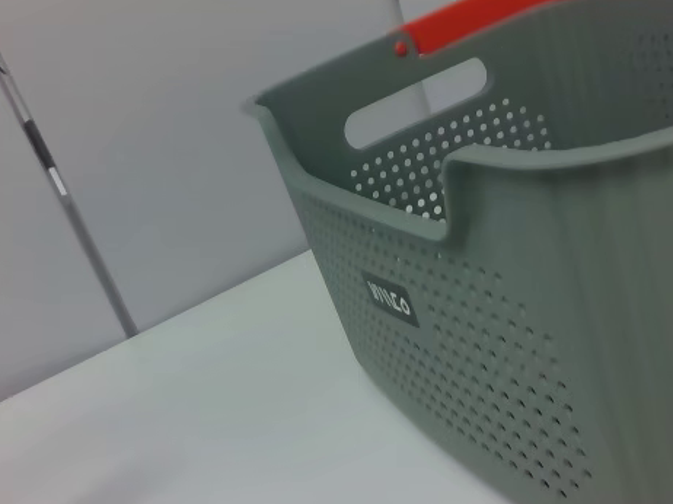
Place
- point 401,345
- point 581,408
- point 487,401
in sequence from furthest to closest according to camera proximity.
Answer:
point 401,345 → point 487,401 → point 581,408

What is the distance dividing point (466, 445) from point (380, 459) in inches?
3.15

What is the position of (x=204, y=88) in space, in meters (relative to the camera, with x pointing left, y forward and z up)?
(0.121, 0.810, 0.150)

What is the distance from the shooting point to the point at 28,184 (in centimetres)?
77.0

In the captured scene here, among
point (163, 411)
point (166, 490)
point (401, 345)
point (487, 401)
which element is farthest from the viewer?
point (163, 411)

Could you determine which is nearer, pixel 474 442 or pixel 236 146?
pixel 474 442

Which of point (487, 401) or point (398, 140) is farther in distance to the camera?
point (398, 140)

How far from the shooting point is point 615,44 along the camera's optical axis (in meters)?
0.60

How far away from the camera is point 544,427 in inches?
14.17

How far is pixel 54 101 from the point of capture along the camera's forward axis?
761 mm

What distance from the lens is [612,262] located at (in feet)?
0.92

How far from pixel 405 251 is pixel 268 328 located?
360mm

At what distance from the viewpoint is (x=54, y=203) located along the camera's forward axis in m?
0.78

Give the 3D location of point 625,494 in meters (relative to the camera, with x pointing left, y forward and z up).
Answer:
(-0.107, 0.332, -0.090)

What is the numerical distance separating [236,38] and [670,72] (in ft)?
1.28

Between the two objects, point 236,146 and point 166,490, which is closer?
point 166,490

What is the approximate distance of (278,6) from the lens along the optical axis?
819 millimetres

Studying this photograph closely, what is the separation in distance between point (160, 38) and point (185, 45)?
0.02m

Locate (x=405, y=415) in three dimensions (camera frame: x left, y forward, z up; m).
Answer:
(-0.043, 0.548, -0.102)

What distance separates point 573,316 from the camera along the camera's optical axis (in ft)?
0.99

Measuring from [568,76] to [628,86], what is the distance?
0.145ft

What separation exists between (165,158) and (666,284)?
0.60m

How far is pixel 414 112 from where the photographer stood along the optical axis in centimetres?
91.3
